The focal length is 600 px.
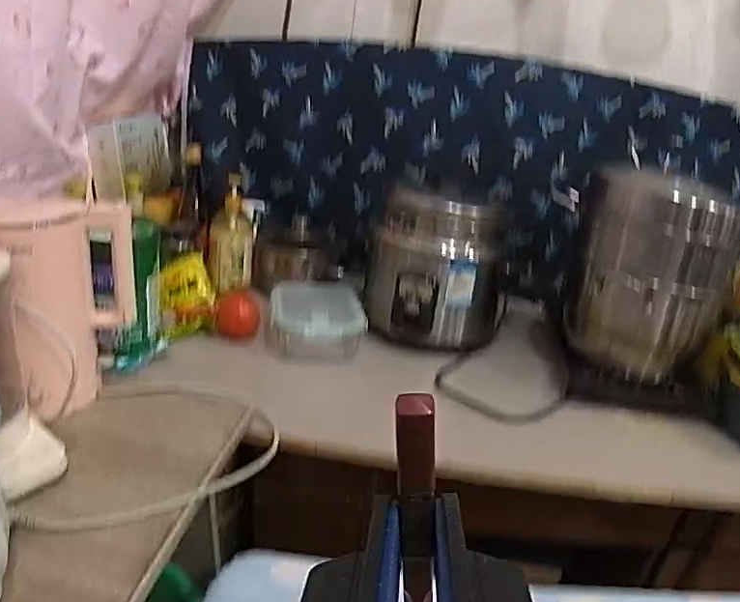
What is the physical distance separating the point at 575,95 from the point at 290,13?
646 mm

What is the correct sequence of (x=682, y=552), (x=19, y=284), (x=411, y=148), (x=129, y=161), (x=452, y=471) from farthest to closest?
(x=411, y=148) → (x=129, y=161) → (x=682, y=552) → (x=452, y=471) → (x=19, y=284)

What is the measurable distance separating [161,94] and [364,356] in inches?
27.64

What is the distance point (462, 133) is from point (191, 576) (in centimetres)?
94.3

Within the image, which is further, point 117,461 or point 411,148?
point 411,148

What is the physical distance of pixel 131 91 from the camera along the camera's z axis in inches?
41.33

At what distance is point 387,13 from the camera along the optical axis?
120.0 cm

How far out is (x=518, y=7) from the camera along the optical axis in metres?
1.158

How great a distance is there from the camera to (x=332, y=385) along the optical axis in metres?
0.875

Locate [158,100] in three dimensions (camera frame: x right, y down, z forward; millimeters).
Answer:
(-446, -427, 1150)

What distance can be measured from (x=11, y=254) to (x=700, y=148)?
1.228 m

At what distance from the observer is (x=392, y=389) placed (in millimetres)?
878

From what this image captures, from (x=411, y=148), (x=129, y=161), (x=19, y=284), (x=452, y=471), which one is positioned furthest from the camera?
(x=411, y=148)

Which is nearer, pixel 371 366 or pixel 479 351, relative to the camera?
pixel 371 366

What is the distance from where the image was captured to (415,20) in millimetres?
1198

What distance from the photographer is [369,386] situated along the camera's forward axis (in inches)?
34.88

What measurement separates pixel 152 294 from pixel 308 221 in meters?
0.439

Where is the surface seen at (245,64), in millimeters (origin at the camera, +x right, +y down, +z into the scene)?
(-268, -505, 1179)

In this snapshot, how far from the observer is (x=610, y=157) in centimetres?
112.1

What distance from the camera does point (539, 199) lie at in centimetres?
118.6

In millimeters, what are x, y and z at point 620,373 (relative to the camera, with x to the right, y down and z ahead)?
(407, 113, 902)

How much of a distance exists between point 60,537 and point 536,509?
0.665 metres

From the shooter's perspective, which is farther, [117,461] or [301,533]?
[301,533]
